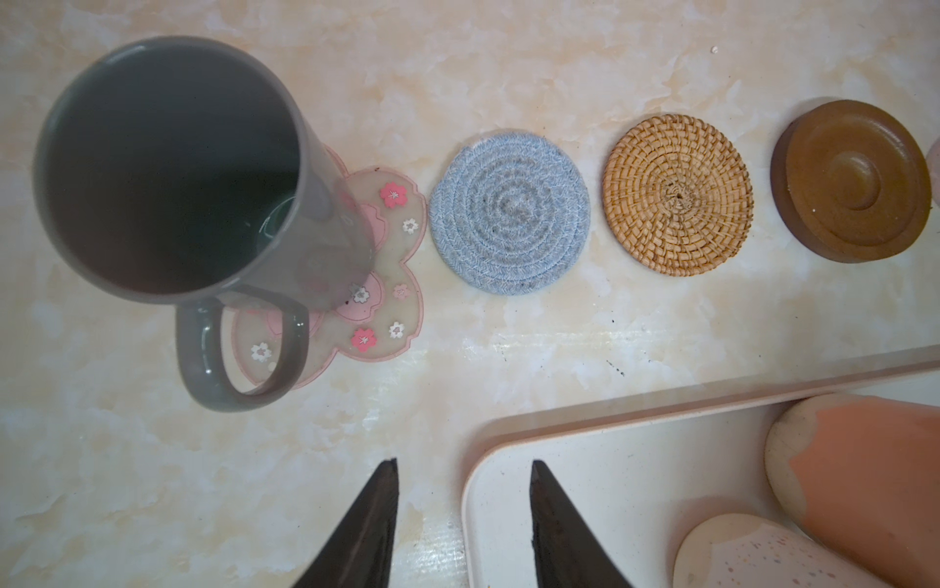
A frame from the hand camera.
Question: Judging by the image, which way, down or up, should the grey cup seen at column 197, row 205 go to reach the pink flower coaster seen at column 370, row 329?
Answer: Down

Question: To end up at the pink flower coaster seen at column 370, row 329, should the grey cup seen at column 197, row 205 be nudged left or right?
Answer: Right

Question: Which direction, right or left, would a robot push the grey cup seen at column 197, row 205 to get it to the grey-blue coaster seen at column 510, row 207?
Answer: Right

